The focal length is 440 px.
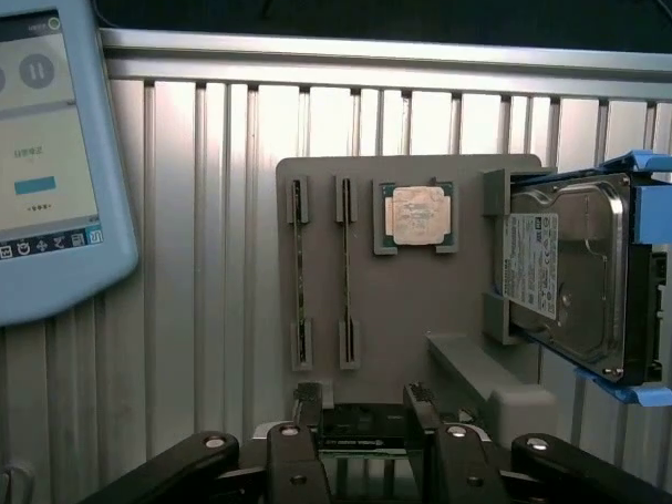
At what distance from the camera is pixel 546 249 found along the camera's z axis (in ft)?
0.857

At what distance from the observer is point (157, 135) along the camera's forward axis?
0.334m

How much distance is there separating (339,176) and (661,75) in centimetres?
27.8

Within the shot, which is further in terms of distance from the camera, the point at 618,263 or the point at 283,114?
the point at 283,114

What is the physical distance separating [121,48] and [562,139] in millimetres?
353

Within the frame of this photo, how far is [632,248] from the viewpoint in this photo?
200 mm

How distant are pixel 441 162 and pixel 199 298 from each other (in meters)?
0.218

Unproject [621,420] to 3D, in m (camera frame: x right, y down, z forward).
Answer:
(0.245, 0.144, 0.372)

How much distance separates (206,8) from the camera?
1.085 metres

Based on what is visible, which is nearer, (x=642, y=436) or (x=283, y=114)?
(x=283, y=114)

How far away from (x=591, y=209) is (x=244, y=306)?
0.247 metres

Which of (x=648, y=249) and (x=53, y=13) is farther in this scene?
(x=53, y=13)

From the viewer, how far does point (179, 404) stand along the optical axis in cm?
35.1

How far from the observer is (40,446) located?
35.0 centimetres

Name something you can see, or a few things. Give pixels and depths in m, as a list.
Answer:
- silver processor chip (416, 216): 0.328 m
- hard drive (566, 275): 0.242 m
- teach pendant (34, 147): 0.302 m

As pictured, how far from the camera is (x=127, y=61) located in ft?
1.083

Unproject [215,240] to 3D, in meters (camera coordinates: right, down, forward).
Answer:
(-0.095, -0.009, 0.342)

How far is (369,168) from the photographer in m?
0.338
